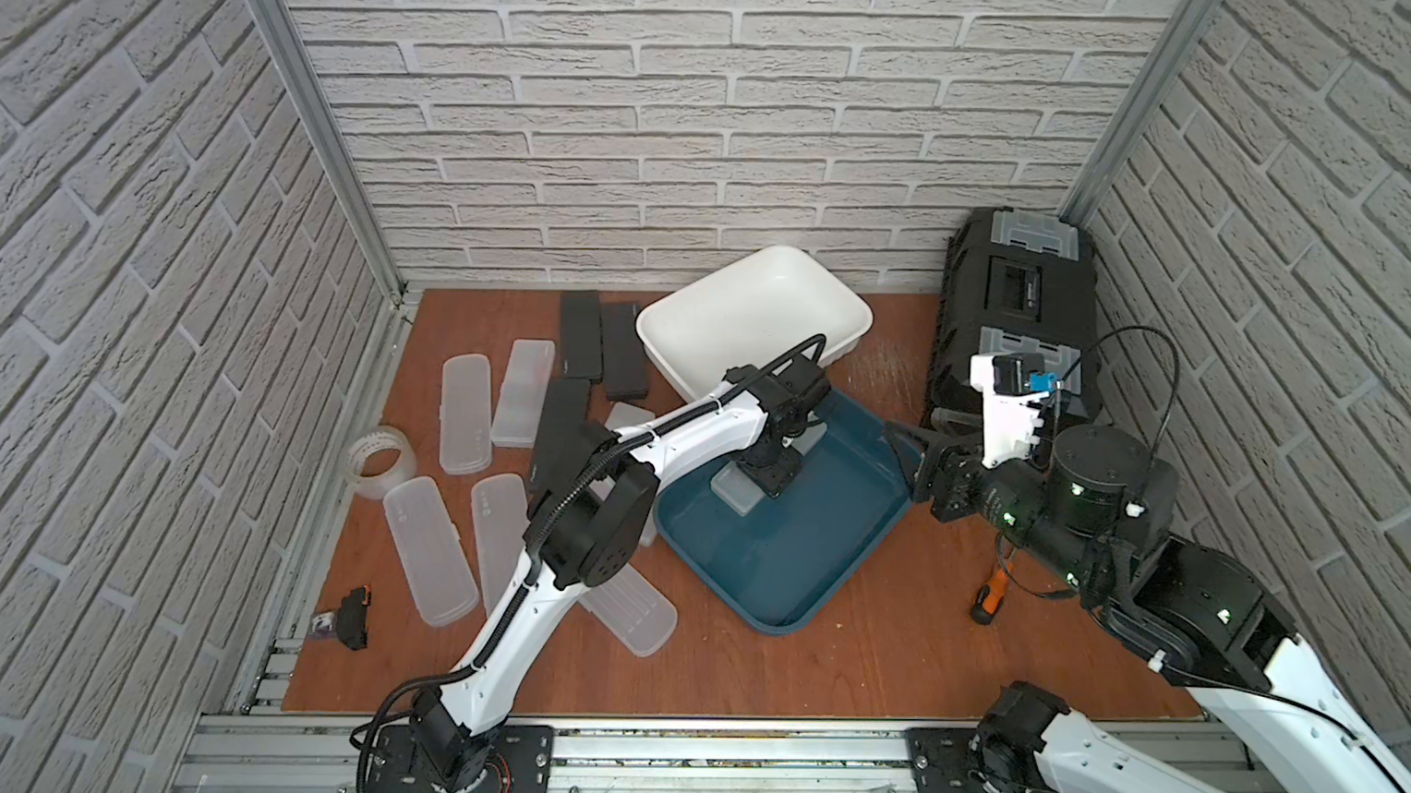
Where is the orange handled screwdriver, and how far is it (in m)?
(987, 601), 0.850 m
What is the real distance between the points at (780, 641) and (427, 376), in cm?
68.4
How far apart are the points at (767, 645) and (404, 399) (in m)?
0.674
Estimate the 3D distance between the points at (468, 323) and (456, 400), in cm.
17.9
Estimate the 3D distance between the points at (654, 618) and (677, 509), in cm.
15.5
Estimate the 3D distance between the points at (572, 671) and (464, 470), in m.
0.335
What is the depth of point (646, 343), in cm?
106.7
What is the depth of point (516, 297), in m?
1.224
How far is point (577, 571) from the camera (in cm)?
58.9
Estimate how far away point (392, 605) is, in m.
0.868
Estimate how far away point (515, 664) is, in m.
0.626
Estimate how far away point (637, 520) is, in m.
0.573
